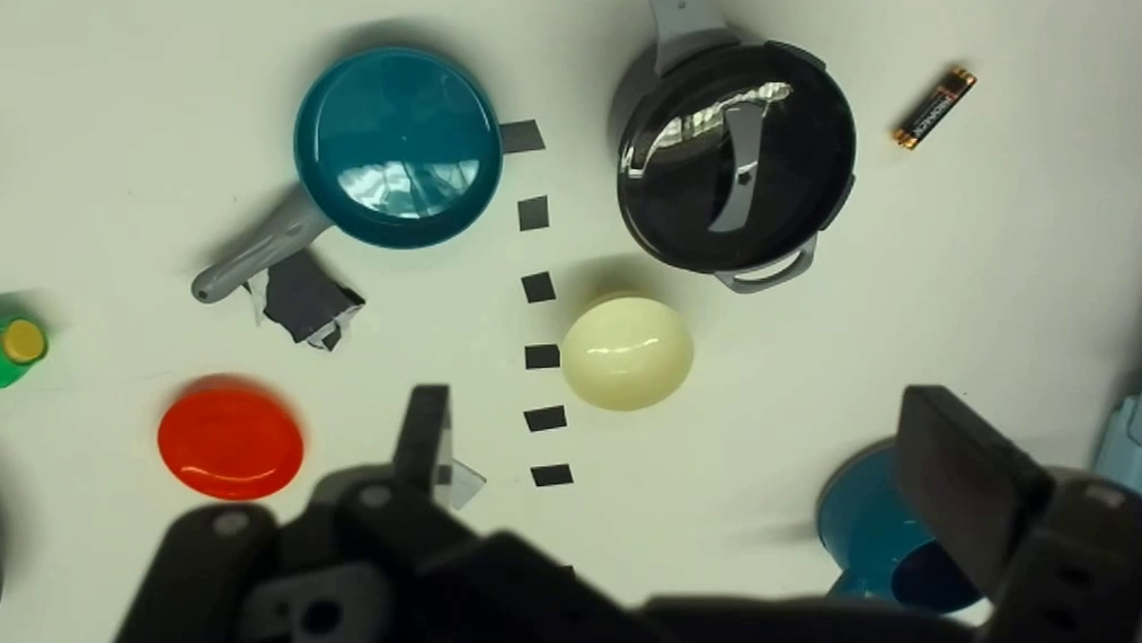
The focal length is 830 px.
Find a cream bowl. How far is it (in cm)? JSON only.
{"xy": [628, 351], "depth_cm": 52.0}
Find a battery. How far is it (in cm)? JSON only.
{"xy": [934, 106], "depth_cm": 45.6}
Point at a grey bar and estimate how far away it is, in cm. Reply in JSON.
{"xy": [744, 141], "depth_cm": 38.0}
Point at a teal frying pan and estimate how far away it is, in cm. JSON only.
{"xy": [398, 141], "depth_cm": 47.0}
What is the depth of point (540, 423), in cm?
57.5
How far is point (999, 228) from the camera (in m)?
0.508
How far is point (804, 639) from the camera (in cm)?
9.0
